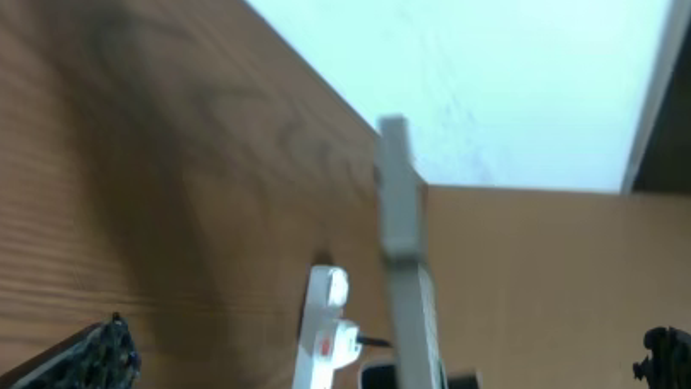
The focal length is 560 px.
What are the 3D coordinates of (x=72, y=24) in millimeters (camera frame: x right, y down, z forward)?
(-163, -103, 345)

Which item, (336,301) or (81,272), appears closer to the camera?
(81,272)

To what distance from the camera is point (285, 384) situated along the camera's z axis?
623 mm

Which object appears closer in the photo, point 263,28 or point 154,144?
point 154,144

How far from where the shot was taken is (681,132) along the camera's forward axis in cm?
79.4

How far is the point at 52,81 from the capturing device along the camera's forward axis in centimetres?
33.6

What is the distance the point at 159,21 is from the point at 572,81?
0.40 meters

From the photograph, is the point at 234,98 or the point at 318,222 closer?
the point at 234,98

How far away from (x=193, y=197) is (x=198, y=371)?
5.73 inches

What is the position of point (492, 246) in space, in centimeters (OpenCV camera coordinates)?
(27.2, 9.6, 100.8)

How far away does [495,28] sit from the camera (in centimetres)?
47.6

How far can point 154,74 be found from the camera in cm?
40.9

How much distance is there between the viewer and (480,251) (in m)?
1.02

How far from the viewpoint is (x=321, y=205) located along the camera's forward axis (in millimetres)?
672

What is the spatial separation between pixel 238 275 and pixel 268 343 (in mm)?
98

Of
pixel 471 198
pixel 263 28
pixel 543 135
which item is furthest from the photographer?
pixel 471 198

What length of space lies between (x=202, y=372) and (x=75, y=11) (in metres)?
0.30

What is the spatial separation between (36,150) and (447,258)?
2.661 feet

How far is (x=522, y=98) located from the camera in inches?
24.45

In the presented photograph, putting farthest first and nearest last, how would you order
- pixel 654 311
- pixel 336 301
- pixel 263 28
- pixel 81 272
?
pixel 654 311, pixel 336 301, pixel 263 28, pixel 81 272

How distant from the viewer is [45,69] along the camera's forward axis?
332 millimetres

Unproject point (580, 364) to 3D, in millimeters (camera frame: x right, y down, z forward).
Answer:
(388, 280, 891)

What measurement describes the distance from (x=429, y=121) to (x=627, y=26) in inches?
13.35
